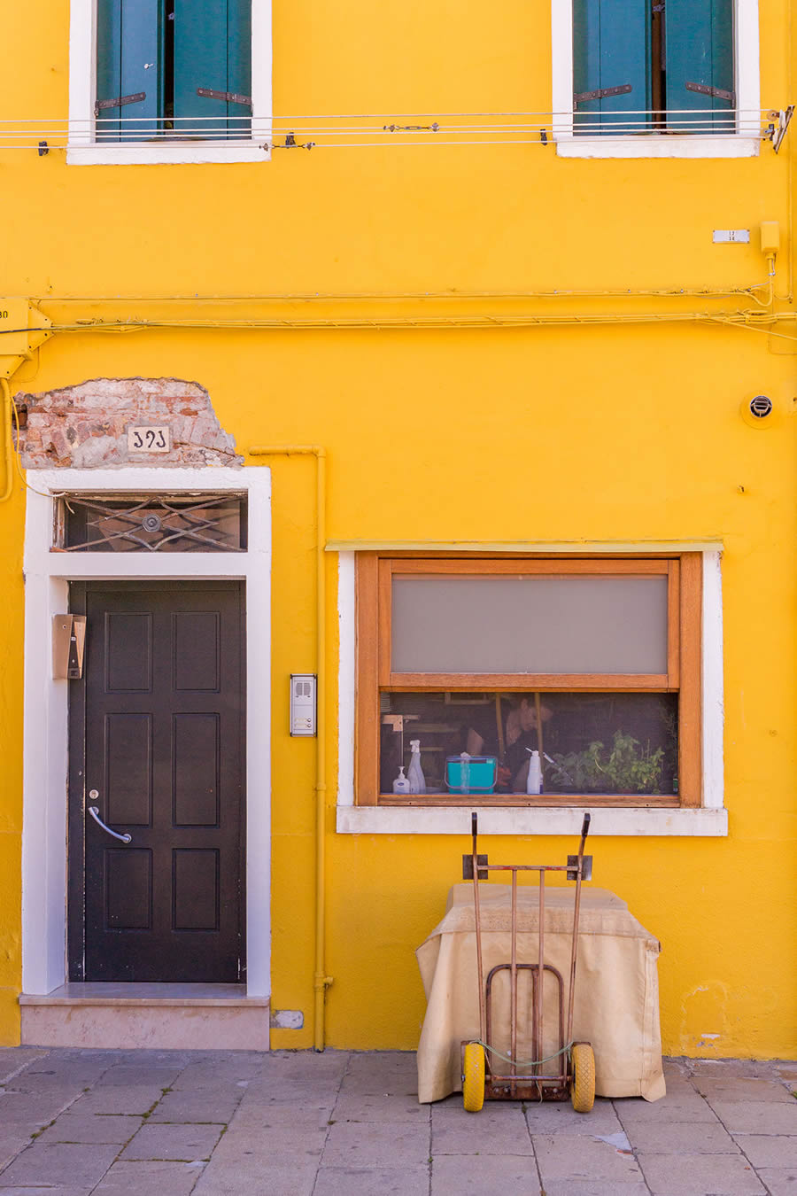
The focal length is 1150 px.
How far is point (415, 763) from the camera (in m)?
6.336
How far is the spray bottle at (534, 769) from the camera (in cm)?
630.1
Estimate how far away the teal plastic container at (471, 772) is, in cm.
631.6
